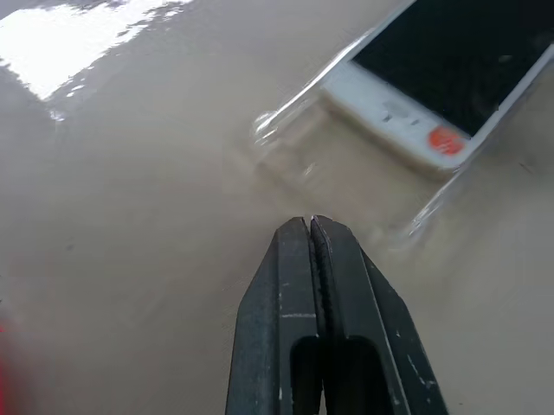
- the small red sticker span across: 1.0 cm.
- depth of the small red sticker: 10.6 cm.
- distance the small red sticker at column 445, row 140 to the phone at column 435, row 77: 2.5 cm.
